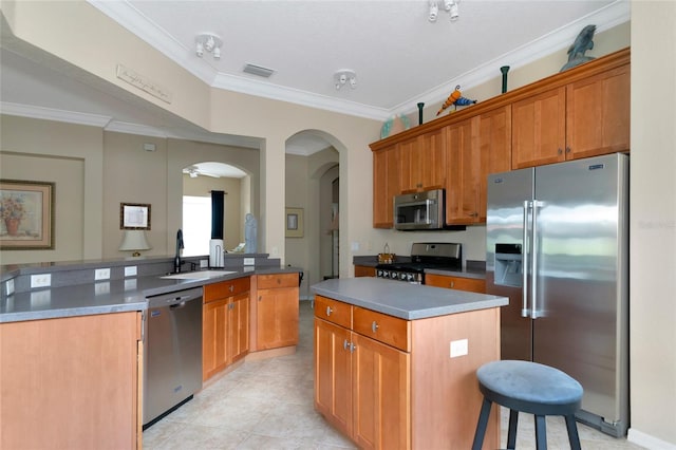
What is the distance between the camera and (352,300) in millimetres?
1977

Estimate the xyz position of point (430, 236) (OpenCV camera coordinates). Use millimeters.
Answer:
(1182, 142, 4574)

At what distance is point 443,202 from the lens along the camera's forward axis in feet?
13.1

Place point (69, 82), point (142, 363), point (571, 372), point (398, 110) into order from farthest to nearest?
point (398, 110), point (69, 82), point (571, 372), point (142, 363)

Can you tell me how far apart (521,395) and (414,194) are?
10.2 feet

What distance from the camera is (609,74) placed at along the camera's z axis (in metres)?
2.56

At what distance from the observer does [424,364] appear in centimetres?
165

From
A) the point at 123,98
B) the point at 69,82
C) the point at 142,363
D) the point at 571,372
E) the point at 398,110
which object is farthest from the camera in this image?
the point at 398,110

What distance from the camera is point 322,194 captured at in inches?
284

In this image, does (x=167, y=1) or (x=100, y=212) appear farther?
(x=100, y=212)

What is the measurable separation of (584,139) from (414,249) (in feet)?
7.69

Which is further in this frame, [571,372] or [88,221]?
[88,221]

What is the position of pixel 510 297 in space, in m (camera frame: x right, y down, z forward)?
(1.39, 0.58, 2.88)

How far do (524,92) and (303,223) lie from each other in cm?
451

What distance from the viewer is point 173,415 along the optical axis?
2.52 m

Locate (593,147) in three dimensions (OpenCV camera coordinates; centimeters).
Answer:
(189, -58, 265)

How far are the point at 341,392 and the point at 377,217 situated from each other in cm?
312

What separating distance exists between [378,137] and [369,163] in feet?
1.35

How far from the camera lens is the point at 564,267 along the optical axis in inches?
98.6

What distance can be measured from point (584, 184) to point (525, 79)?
1.52 metres

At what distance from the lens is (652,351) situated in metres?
2.11

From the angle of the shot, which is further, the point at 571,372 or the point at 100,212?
the point at 100,212

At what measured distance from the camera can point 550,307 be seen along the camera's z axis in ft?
8.46
